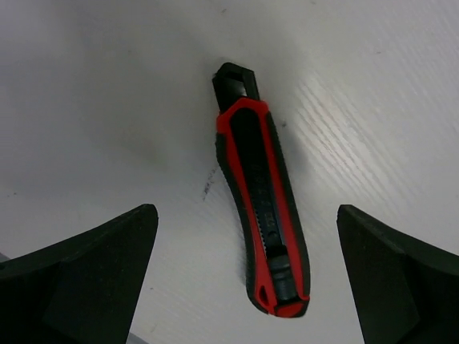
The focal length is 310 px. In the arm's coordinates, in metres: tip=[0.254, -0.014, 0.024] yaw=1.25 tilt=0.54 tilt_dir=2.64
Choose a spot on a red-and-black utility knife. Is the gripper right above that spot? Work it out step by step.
Red-and-black utility knife: at (250, 156)
Spot straight below the gripper: (244, 200)
Offset right in the image ≈ 0.004 m
Offset up in the image ≈ 0.023 m
Image right, in the arm's axes = (cos(yaw), sin(yaw)) = (cos(1.25), sin(1.25)) = (0.315, 0.949)
Image up, in the arm's axes = (-sin(yaw), cos(yaw)) = (-0.949, 0.315)
Move = offset right * image right + offset up * image up = 0.004 * (0.315, 0.949) + 0.023 * (-0.949, 0.315) = (-0.021, 0.011) m
Goal = tip + move = (0.254, -0.014) + (-0.021, 0.011) = (0.233, -0.003) m
Distance to move = sqrt((-0.021)^2 + 0.011^2) = 0.024 m
Lined up (within 0.02 m)? 0.024 >= 0.02, so no
